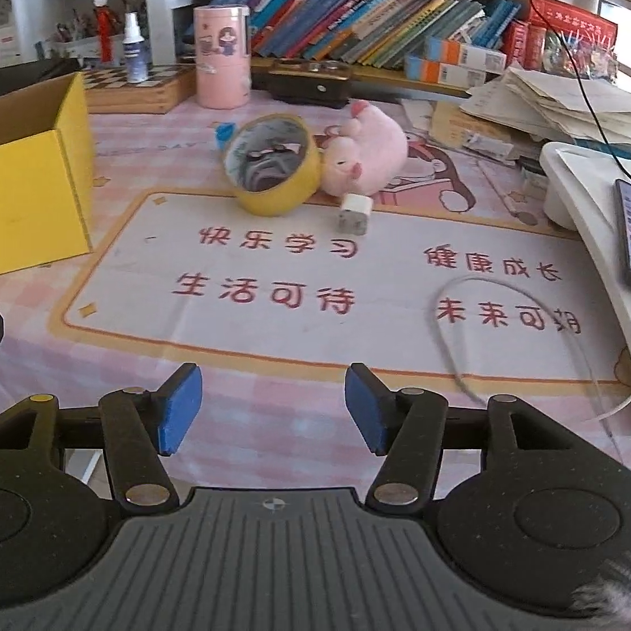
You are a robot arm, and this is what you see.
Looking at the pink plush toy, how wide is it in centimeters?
7.0

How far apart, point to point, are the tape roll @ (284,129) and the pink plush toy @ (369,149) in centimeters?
8.2

